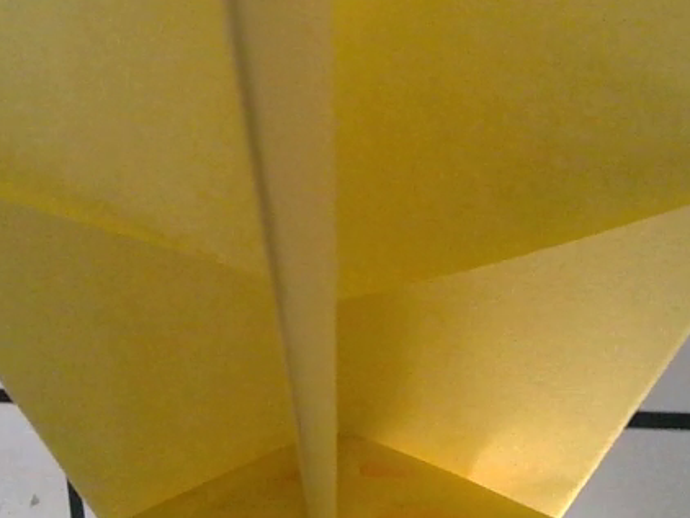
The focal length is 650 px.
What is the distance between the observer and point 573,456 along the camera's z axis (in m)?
0.095

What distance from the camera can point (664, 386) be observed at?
0.134 meters

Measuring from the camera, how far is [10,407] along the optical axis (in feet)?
0.521

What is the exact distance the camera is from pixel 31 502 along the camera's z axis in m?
0.163

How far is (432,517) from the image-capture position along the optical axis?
7.2 cm

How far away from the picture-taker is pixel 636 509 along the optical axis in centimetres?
14.0

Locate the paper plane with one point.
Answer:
[478, 116]

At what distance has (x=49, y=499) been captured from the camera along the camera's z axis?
0.532 feet
